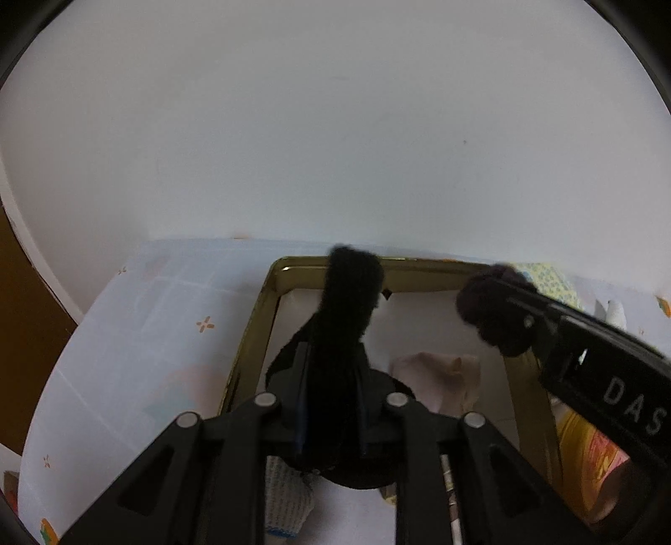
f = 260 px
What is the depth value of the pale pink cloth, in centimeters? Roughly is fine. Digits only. 15
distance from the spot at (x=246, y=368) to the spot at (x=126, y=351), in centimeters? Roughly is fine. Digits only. 16
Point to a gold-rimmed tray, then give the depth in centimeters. (x=269, y=302), 19 centimeters
